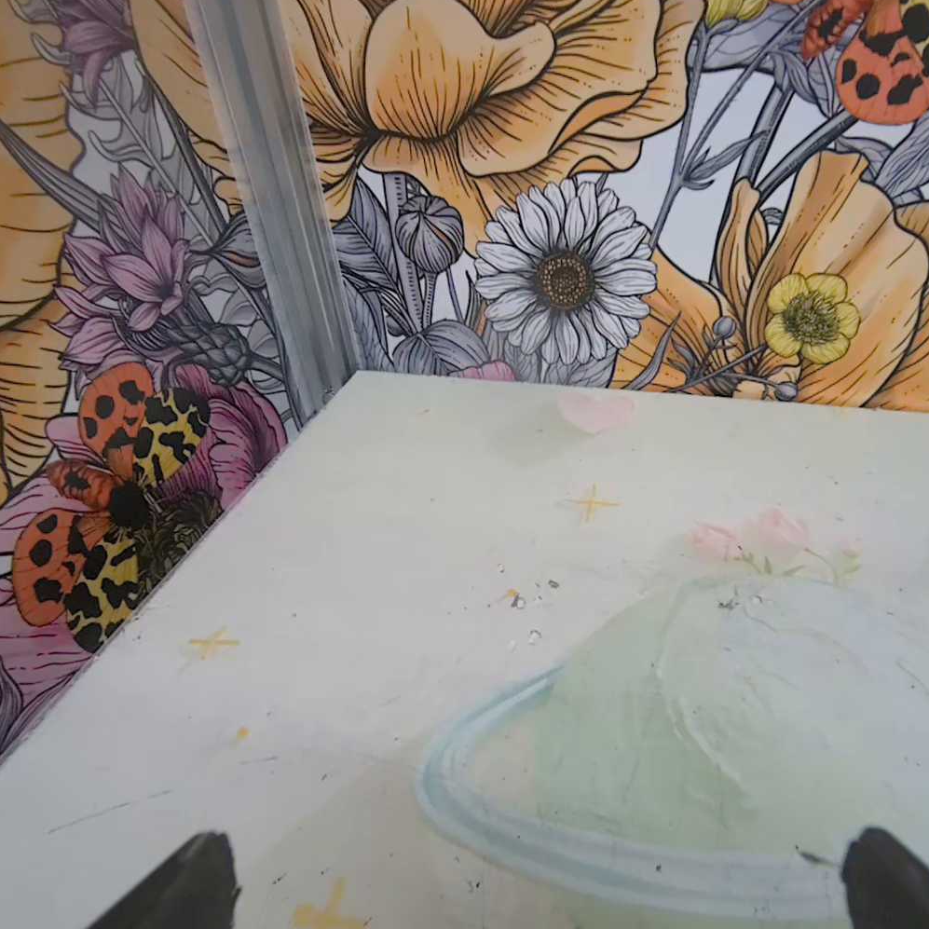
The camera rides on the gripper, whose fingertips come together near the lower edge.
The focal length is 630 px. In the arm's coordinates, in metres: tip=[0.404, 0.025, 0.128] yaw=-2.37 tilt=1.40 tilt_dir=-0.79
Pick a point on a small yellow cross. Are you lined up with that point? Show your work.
Small yellow cross: at (325, 920)
Going straight down, the gripper lands: below the image
Error right in the image ~ -0.071 m
Error up in the image ~ 0.044 m
Image right, in the arm's axes = (cos(yaw), sin(yaw)) = (cos(-2.37), sin(-2.37)) = (-0.717, -0.697)
Image up, in the arm's axes = (-sin(yaw), cos(yaw)) = (0.697, -0.717)
Move = error right * image right + error up * image up = -0.071 * (-0.717, -0.697) + 0.044 * (0.697, -0.717) = (0.082, 0.018) m
Goal = tip + move = (0.404, 0.025) + (0.082, 0.018) = (0.486, 0.043) m
Distance to move = sqrt(0.082**2 + 0.018**2) = 0.084 m
Lined up (within 0.02 m)? 0.084 >= 0.02, so no
